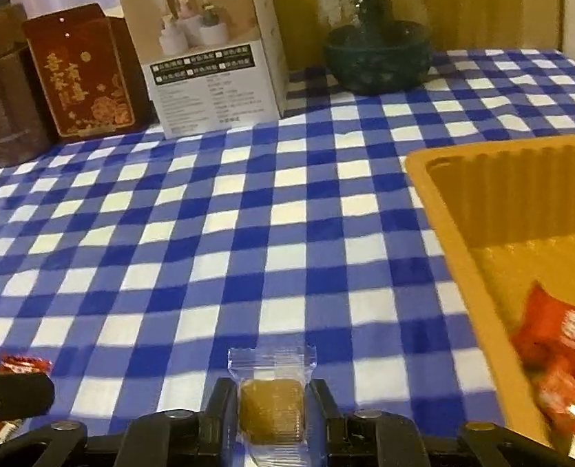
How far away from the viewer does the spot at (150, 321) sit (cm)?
32.8
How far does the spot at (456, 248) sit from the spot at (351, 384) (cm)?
9.0
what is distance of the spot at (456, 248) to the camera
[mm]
236
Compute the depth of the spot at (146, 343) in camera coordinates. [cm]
31.3
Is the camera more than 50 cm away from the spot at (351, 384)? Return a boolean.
False
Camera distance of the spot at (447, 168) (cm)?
30.8
